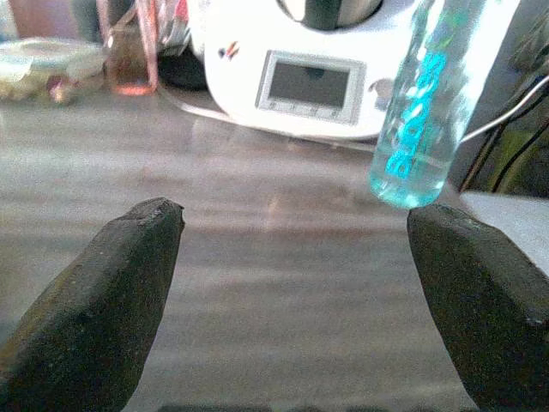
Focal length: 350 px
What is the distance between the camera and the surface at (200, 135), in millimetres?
The depth is 415mm.
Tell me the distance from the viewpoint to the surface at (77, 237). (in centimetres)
The camera is 22.9cm from the surface at (77, 237).
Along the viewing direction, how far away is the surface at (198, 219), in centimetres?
Roughly 26.5cm.
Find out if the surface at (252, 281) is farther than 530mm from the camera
no
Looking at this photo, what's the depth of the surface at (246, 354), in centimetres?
Estimated at 16.9cm.
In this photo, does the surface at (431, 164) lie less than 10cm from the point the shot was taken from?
no
